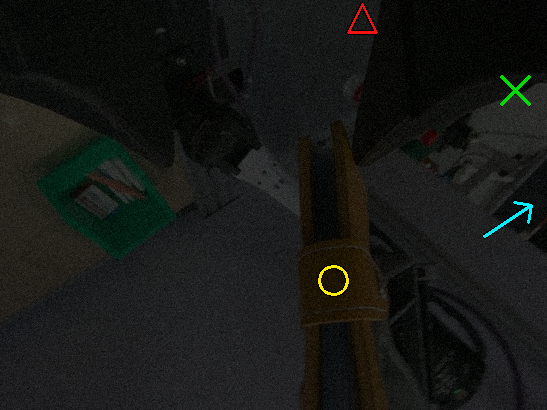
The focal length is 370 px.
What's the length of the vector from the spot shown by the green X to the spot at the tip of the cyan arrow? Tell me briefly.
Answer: Estimated: 357.9 centimeters.
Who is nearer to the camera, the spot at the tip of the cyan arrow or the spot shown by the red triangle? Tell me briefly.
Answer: The spot shown by the red triangle, by the look of it.
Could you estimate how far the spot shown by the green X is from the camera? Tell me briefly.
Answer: Looks like 7.4 centimeters.
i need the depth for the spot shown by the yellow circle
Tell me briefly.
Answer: Roughly 10.0 centimeters.
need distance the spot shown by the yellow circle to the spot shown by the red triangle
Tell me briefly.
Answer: Estimated: 75.2 centimeters.
